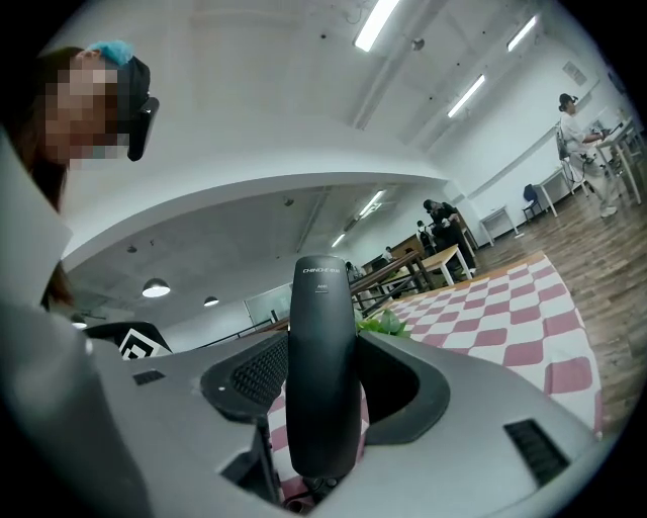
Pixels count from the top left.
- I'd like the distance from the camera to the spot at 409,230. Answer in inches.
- 178.6 inches
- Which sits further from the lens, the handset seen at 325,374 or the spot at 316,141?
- the spot at 316,141
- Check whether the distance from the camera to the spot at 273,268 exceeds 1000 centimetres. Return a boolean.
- false
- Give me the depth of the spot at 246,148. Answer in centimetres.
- 131.1 centimetres
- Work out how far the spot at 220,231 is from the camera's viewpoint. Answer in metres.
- 3.304 metres
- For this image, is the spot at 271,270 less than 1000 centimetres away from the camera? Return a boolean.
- true
